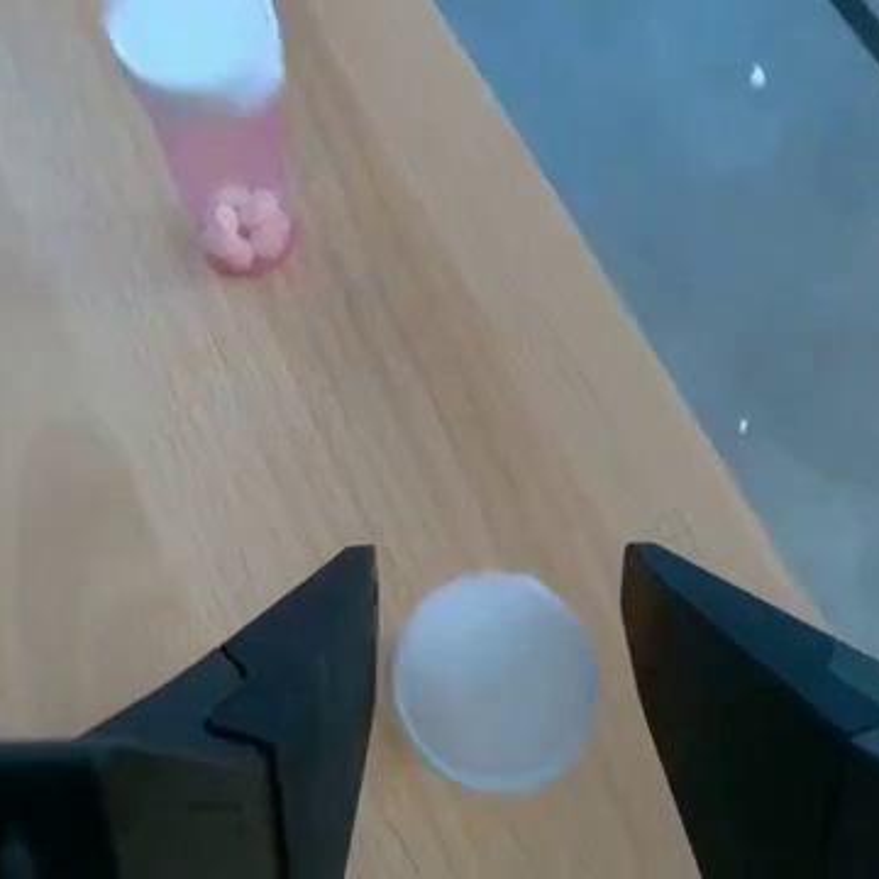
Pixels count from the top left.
How far left or right, up or down, and forward or back must the fingertips move to reach the pink medicine bottle @ <196, 47>, in centimetres? Answer: left by 4.9 centimeters, up by 7.0 centimeters, forward by 4.2 centimeters
